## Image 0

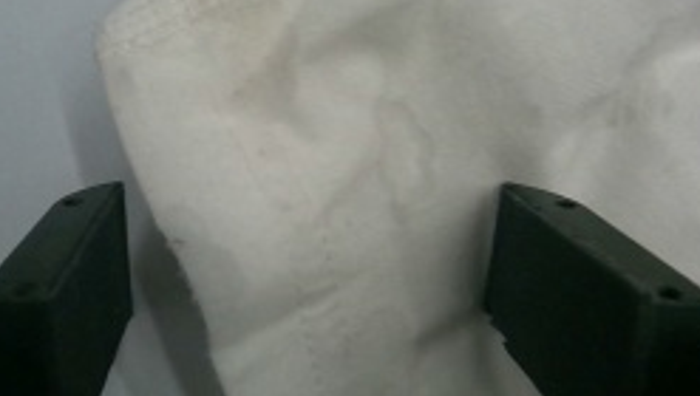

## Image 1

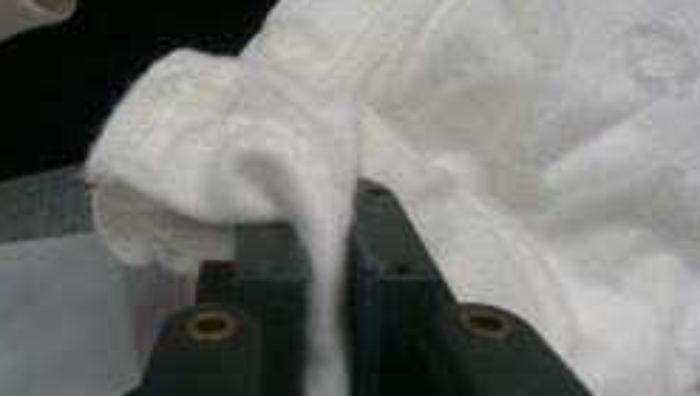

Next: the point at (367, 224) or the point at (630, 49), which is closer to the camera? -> the point at (367, 224)
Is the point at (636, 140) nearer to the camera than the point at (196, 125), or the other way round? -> the point at (196, 125)
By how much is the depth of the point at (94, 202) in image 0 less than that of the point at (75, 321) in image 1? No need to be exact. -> 21 centimeters
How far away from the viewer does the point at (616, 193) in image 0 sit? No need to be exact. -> ~11 centimeters
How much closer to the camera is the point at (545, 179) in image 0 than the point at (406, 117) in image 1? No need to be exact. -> 6 centimeters
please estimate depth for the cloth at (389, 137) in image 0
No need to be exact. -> ~11 centimeters
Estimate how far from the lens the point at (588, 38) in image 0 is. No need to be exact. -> ~12 centimeters
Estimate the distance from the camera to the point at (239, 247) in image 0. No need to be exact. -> ~8 centimeters
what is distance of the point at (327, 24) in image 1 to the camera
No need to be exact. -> ~14 centimeters
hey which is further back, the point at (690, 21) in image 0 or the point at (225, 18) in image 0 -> the point at (690, 21) in image 0
